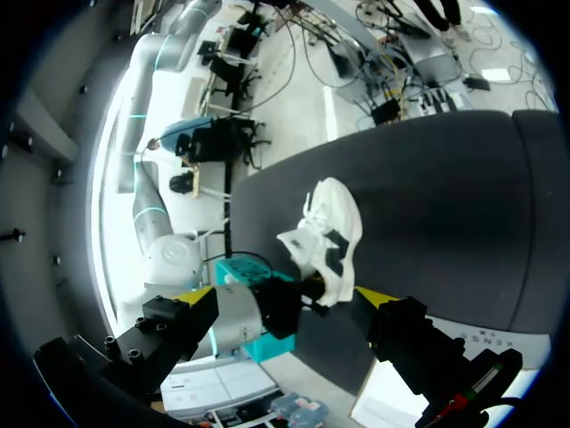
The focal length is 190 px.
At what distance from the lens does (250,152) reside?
2.428 metres

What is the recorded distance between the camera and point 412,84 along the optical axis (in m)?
0.670

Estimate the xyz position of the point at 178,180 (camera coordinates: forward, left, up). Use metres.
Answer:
(2.678, 1.768, 0.636)

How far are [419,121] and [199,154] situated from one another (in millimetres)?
2141

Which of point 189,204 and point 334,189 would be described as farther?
point 189,204

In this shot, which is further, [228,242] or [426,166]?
[228,242]

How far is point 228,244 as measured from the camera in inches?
129.46

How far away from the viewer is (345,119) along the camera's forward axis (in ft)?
4.103

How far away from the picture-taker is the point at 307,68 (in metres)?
1.594

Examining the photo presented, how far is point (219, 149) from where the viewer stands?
2039 mm

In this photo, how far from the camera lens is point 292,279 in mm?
580

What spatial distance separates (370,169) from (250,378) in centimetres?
336.2

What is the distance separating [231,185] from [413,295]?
3.385 metres

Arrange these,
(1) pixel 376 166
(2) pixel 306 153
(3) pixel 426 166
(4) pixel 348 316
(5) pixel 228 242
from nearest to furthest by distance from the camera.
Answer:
(3) pixel 426 166 → (1) pixel 376 166 → (4) pixel 348 316 → (2) pixel 306 153 → (5) pixel 228 242

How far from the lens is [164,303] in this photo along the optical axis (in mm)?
74

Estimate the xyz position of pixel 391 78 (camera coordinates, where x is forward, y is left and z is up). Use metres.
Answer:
(0.759, -0.631, 0.851)

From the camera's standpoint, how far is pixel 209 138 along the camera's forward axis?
1890 millimetres

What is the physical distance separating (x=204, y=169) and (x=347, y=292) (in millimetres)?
3266

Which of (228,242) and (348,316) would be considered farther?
(228,242)

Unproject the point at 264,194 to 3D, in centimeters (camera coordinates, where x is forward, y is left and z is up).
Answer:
(73.2, 8.8, 9.6)

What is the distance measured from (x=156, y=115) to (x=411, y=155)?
3.818m

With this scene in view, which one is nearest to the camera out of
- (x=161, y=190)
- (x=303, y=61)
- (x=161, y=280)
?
(x=161, y=280)

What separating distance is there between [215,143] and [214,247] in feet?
6.184
